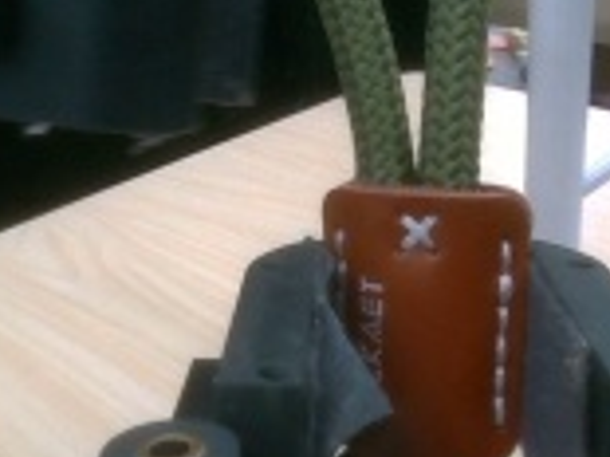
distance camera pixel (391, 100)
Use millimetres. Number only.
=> 82
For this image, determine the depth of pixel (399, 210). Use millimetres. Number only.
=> 79
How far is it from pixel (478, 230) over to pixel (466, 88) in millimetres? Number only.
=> 13
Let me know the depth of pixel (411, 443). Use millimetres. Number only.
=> 87
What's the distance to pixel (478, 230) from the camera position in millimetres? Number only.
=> 79
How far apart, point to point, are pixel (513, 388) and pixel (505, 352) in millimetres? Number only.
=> 5
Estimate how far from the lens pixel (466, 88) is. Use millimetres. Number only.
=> 78
